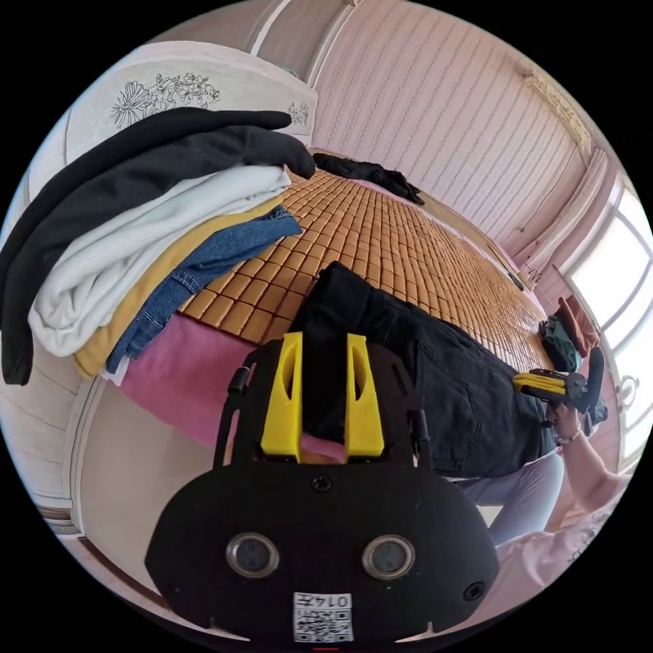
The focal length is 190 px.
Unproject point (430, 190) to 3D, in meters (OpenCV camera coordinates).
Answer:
(1.215, -1.736, 1.744)

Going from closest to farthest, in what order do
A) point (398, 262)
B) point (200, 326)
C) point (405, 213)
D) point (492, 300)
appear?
point (200, 326) → point (398, 262) → point (492, 300) → point (405, 213)

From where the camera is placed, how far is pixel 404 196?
101.5 cm

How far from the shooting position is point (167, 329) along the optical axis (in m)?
0.201

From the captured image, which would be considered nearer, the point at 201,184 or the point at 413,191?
the point at 201,184

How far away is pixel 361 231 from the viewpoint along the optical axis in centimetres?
49.0

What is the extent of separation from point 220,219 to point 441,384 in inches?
14.35

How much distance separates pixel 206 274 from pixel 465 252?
1135mm

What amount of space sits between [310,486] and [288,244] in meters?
0.390

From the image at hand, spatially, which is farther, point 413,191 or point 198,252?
point 413,191

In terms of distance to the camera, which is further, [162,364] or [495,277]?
[495,277]

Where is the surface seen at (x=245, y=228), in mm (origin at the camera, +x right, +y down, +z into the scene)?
(-117, -145, 226)

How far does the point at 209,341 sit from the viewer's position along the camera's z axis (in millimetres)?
215

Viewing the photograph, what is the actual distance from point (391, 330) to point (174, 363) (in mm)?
272

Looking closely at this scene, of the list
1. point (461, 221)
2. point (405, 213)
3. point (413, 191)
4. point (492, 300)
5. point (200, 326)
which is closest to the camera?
point (200, 326)

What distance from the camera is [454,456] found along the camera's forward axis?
198mm

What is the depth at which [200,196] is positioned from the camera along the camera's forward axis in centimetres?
11.6

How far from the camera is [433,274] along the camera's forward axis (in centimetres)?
49.0

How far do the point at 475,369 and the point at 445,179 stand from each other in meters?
2.540

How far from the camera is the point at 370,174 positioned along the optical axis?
0.976 m

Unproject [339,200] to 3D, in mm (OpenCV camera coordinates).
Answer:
(35, -482, 597)

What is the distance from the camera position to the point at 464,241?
0.953 meters

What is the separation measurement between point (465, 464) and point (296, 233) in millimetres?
479
